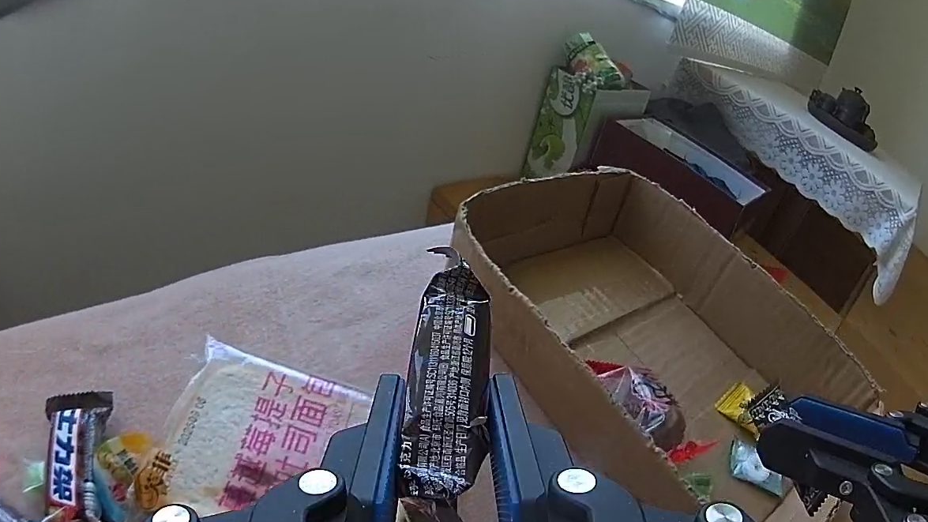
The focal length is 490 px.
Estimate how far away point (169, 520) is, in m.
0.06
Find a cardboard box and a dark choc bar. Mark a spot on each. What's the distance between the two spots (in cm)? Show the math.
Cardboard box: pixel (594, 264), depth ≈ 34.9 cm
Dark choc bar: pixel (445, 425), depth ≈ 10.3 cm
Difference in the image plane ≈ 11.5 cm
Depth difference = 34.9 - 10.3 = 24.6 cm
Total distance = √(difference in the image plane² + depth difference²) = √(11.5² + 24.6²) = 27.2 cm
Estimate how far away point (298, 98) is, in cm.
63.7
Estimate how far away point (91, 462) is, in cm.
15.8
